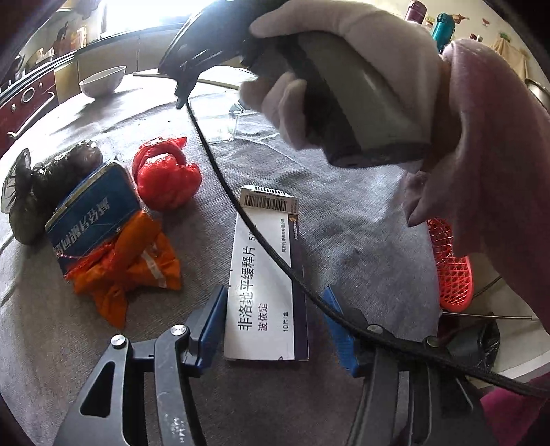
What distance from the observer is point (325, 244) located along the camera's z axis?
0.558ft

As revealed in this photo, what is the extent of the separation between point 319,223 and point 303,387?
0.428ft

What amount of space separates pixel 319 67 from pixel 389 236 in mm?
175

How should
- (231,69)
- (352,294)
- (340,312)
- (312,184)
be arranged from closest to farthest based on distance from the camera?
(340,312) → (352,294) → (312,184) → (231,69)

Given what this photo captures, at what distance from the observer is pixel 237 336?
100 millimetres

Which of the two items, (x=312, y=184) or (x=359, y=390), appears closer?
(x=359, y=390)

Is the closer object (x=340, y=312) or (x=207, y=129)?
(x=340, y=312)

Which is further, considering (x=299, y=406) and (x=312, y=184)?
(x=312, y=184)

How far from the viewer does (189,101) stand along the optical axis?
27.4cm

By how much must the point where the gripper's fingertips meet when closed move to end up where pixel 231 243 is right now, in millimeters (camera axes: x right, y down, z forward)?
(-31, -29, 21)

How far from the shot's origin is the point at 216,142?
0.713ft

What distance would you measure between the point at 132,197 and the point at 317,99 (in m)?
0.112

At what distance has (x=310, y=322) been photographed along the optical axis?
0.130m

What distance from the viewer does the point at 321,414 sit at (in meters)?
0.095

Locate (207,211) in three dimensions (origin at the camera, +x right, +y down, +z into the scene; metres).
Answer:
(-0.054, -0.019, 0.162)

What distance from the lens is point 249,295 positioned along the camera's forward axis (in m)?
0.113

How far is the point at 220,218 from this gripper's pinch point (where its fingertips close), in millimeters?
71

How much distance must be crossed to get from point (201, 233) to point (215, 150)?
0.355ft

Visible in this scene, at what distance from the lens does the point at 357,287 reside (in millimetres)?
153

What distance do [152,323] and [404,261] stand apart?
0.715ft

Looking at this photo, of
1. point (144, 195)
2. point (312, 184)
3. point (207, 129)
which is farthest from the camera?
point (207, 129)

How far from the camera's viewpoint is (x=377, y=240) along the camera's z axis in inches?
7.29

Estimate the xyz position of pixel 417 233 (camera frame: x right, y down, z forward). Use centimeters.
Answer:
(16.6, -0.2, 20.4)

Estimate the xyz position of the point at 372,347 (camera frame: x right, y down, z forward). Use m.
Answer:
(0.039, 0.045, 0.069)

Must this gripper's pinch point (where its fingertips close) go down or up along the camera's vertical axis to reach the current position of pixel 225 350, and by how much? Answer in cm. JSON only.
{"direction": "down", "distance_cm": 2.4}

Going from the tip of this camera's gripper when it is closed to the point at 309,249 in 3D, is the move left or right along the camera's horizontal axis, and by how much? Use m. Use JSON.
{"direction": "right", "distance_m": 0.028}

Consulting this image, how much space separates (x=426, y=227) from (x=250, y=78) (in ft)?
1.588
